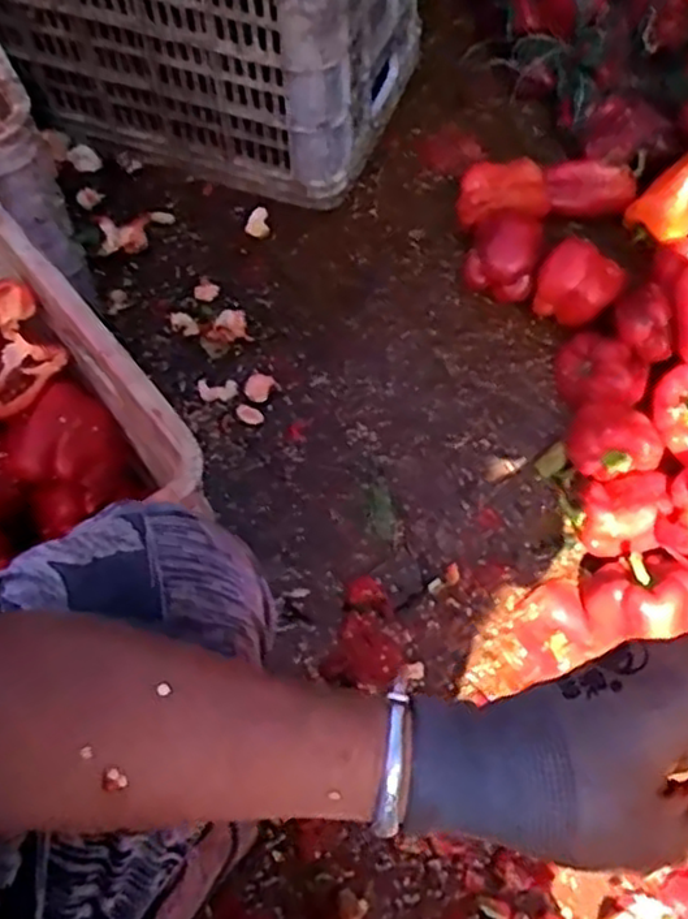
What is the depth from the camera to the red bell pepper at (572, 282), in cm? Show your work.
Opposite edges: (593, 244), (535, 315)
Real size parallel to the image plane ≈ 10.0 cm
Apparent size = sqrt((593 - 535)^2 + (315 - 244)^2) = 92 px
Focal length ≈ 850 px
Distance = focal length * real size / apparent size = 850 * 10.0 / 92 = 92.4 cm
